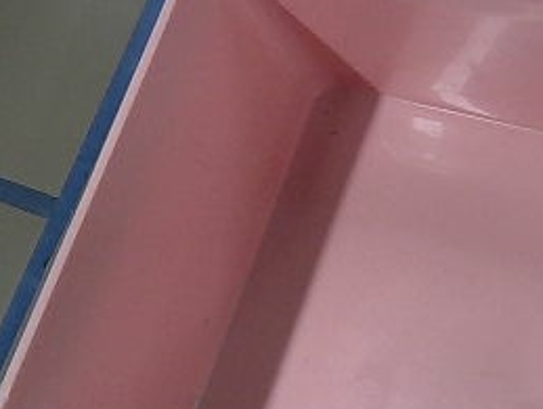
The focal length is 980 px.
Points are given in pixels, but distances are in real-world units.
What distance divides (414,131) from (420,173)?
17 mm

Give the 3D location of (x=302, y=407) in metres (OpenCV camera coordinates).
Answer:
(0.012, 0.074, 0.361)

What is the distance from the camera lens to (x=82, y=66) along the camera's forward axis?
452mm

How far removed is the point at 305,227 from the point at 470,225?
65 millimetres

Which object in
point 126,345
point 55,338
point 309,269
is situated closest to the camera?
point 55,338

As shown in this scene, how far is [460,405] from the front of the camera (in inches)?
13.34

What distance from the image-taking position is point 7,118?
46.1 cm

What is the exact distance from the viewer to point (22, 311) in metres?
0.427

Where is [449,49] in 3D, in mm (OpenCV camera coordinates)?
(59, -51, 316)

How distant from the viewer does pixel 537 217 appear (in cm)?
34.6

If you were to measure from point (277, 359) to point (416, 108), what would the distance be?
0.110 meters

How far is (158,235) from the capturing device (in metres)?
0.335

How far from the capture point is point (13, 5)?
0.480 meters

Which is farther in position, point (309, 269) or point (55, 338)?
point (309, 269)

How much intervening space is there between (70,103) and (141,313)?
5.79 inches

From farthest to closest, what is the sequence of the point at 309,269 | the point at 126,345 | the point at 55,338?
the point at 309,269 → the point at 126,345 → the point at 55,338

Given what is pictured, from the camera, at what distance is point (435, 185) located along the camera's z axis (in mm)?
364

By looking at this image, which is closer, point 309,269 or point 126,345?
point 126,345

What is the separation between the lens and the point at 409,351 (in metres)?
0.351

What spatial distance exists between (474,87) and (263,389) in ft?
0.447

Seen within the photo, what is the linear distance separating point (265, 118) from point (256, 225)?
4.3cm

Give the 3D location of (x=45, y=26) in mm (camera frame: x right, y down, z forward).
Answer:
(-108, -85, 468)
